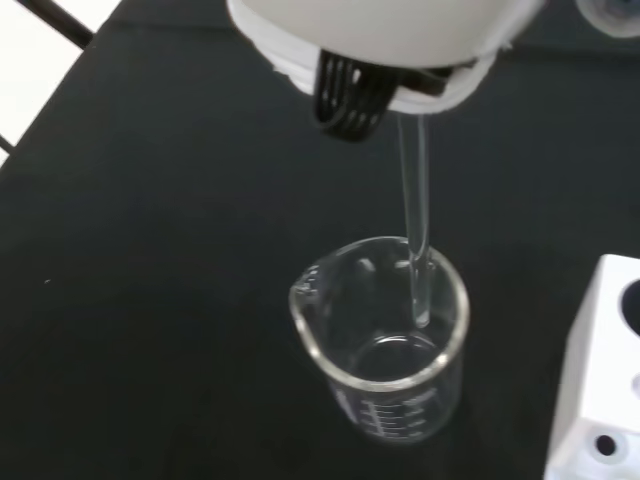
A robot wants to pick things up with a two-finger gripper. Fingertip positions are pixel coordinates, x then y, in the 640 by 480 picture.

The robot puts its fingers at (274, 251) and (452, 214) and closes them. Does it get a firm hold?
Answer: No

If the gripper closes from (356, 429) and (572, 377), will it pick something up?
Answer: No

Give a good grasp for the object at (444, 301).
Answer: [[286, 354], [485, 314]]

